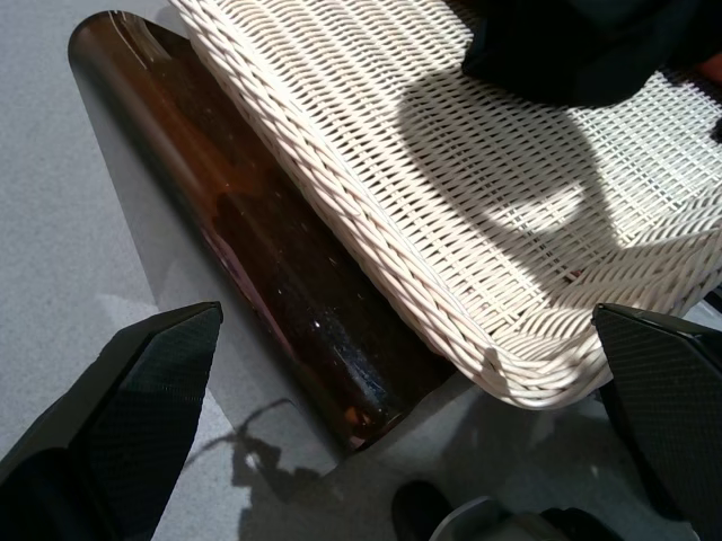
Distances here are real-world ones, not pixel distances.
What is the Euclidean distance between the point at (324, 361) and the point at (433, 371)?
From the point at (324, 361) to the point at (433, 371) it is 5.1 centimetres.
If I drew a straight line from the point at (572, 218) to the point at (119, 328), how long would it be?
A string stretched from the point at (572, 218) to the point at (119, 328) would measure 50.4 centimetres.
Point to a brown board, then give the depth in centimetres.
(271, 282), 22.5 centimetres
